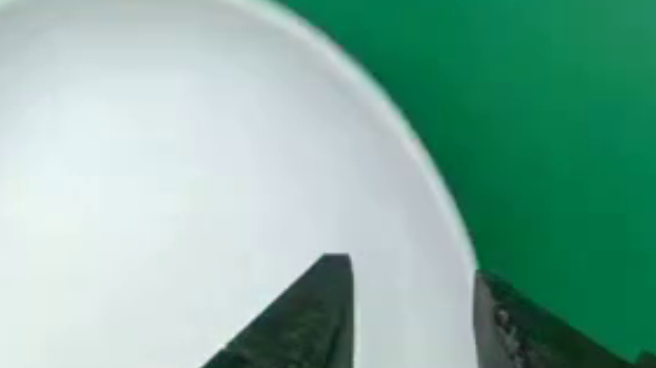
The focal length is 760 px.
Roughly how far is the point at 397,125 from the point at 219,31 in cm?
5.7

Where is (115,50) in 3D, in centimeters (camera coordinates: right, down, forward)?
(-5.8, -3.7, 20.7)

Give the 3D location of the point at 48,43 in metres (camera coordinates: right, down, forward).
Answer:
(-0.078, -0.040, 0.211)

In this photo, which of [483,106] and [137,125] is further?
[137,125]

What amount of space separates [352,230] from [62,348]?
0.098 meters

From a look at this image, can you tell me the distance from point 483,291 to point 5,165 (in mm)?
175

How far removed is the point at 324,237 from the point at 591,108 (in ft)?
0.232

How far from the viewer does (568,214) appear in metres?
0.176

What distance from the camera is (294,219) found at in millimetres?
194

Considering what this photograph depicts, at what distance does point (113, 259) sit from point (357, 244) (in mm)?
75

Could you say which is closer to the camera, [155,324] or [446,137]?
[446,137]

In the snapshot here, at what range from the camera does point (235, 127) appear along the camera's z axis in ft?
0.654

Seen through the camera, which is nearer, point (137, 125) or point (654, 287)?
point (654, 287)

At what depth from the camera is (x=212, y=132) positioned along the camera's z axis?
7.97 inches

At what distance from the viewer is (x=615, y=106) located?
172 millimetres

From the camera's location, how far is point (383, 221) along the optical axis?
0.181m

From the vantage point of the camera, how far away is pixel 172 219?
209 mm

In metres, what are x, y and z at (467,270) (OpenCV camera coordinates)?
(0.029, 0.018, 0.158)

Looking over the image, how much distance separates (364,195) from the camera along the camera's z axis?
7.20 inches

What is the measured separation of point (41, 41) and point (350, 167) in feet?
0.318

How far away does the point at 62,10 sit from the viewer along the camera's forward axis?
7.98 inches
